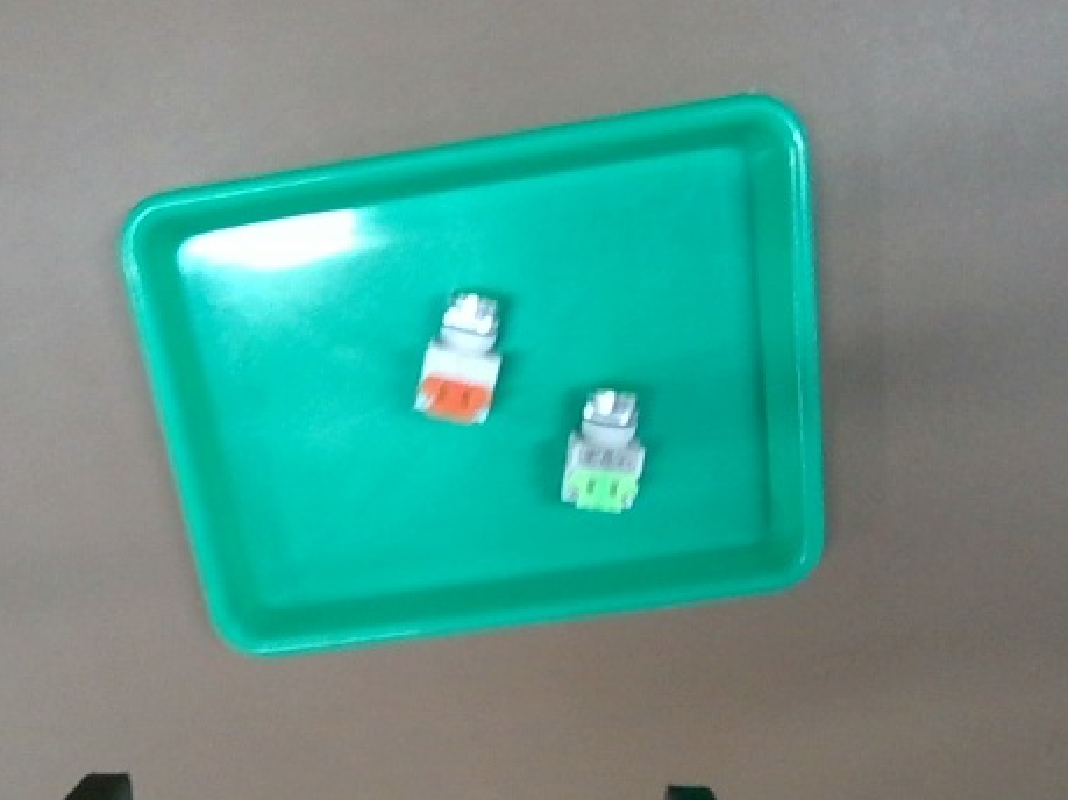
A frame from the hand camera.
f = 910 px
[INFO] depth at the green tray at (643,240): 18.1 in
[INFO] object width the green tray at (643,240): 13.2 in
